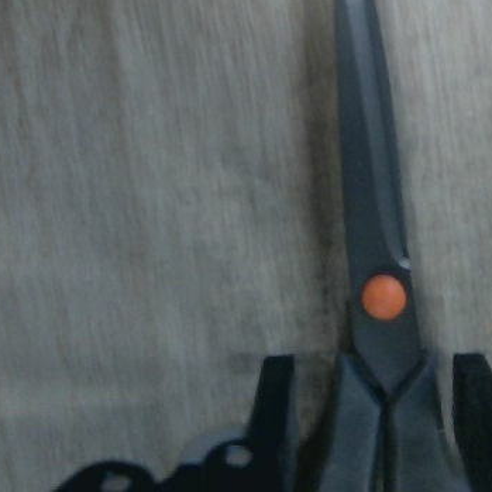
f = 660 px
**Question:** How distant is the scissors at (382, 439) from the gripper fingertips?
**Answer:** About 12 millimetres from the scissors at (382, 439).

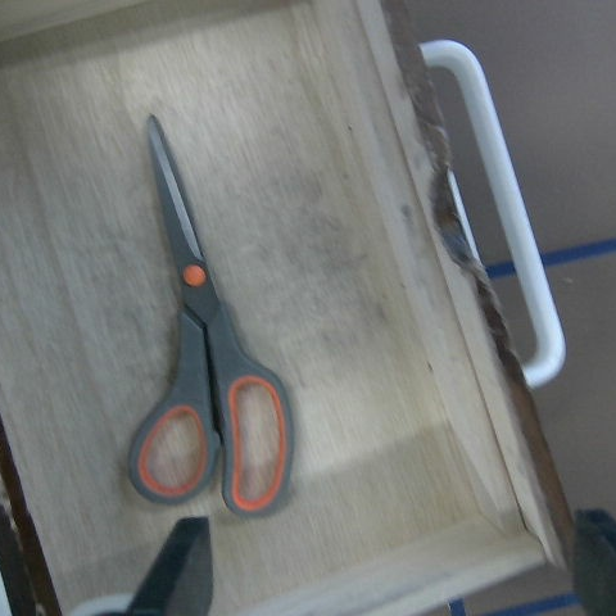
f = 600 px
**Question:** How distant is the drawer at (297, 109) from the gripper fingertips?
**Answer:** About 213 millimetres from the drawer at (297, 109).

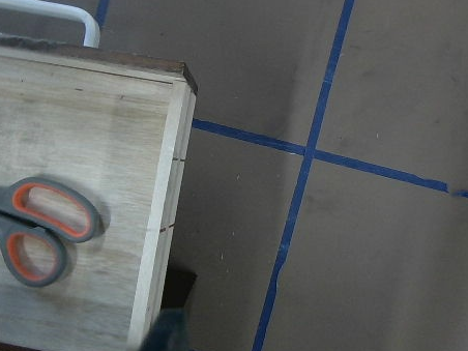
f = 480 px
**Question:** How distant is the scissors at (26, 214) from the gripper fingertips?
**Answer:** About 301 millimetres from the scissors at (26, 214).

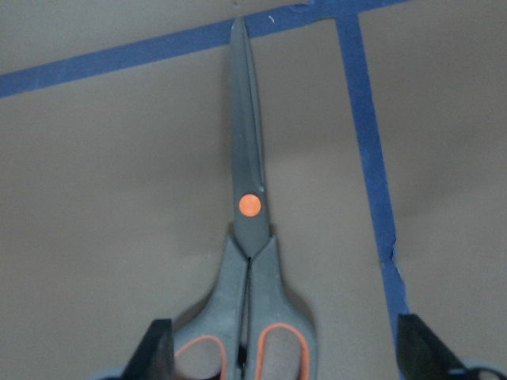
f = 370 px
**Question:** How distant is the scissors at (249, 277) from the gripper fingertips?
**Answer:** About 26 millimetres from the scissors at (249, 277).

